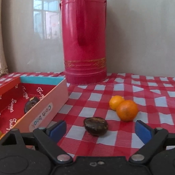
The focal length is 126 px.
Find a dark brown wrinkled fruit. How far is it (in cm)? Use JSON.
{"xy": [96, 126], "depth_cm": 18.7}
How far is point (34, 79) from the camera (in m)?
0.313
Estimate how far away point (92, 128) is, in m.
0.186
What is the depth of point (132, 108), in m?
0.216
